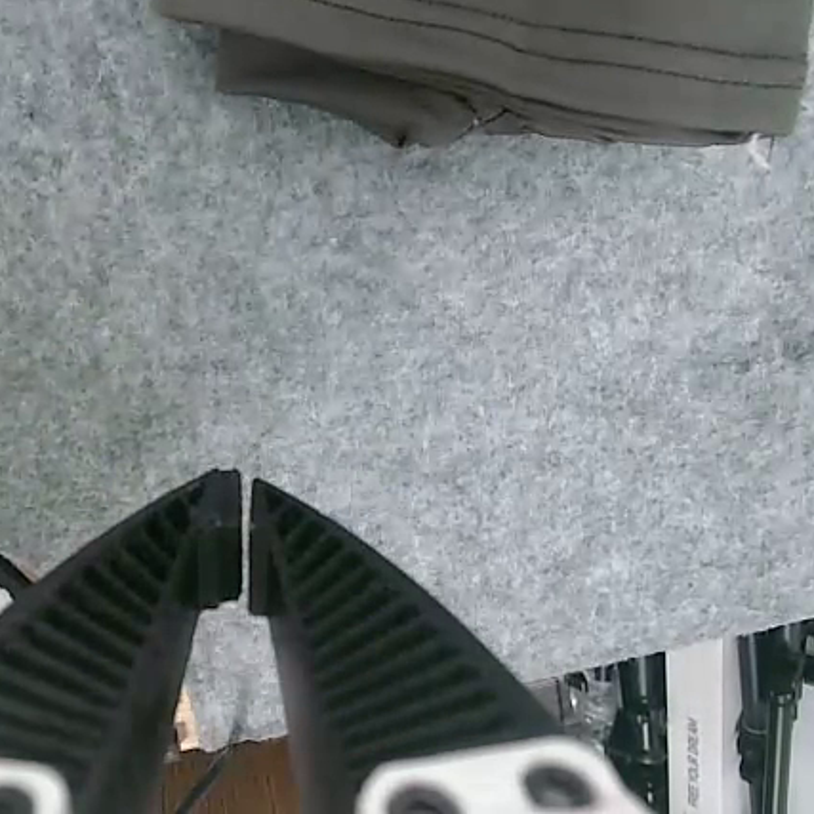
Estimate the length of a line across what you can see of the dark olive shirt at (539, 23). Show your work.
Actual size ≈ 14.2 cm
Edges: (199, 23), (809, 23)
Size in the image = 809 - 199 = 610 px
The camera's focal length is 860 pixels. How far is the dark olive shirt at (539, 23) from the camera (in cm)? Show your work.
Depth = focal length · actual size / size in the image = 860 · 14.2 / 610 = 20.0 cm
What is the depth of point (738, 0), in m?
0.202
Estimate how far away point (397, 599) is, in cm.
10.4
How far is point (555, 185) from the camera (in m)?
0.245
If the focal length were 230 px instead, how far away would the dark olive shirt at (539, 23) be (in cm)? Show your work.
Depth = focal length · actual size / size in the image = 230 · 14.2 / 610 = 5.4 cm
